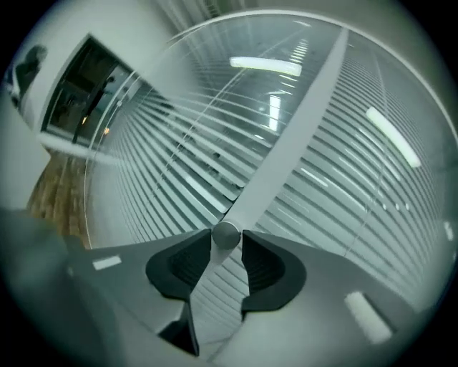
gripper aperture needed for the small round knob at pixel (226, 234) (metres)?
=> 0.026 m
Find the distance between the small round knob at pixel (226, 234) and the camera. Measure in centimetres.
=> 8.9 cm
